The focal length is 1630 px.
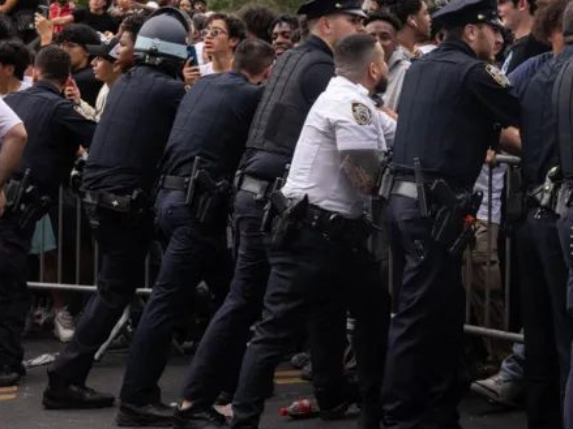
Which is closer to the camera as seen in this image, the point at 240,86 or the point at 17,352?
the point at 240,86

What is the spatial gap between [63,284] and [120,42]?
72.3 inches

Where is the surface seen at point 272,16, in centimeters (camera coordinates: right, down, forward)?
(-10, -135, 1114)

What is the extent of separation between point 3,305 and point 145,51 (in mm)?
1992

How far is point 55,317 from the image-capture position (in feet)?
40.8

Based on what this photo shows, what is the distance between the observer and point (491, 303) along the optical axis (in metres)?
9.33

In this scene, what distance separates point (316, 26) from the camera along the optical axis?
8.65 metres

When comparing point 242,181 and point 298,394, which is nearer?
point 242,181

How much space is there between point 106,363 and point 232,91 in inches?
120

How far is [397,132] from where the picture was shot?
784cm

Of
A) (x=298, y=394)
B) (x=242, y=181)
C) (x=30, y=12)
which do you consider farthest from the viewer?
(x=30, y=12)

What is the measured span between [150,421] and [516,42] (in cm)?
308

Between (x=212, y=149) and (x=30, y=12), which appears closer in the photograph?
(x=212, y=149)

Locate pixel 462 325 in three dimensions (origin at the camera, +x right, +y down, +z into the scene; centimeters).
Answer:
(86, 54, 795)

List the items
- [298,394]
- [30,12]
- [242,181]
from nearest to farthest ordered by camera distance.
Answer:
[242,181]
[298,394]
[30,12]

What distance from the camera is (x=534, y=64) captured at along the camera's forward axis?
8499 mm

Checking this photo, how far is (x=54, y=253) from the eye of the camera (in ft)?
40.5

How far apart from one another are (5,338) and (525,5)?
13.0 ft

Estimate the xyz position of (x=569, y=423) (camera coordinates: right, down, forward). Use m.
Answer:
(1.13, 0.84, 6.52)

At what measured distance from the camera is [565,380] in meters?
7.20

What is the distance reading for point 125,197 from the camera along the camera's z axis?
376 inches

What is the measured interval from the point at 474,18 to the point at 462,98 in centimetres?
42

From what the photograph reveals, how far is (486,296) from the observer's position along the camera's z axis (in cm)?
929
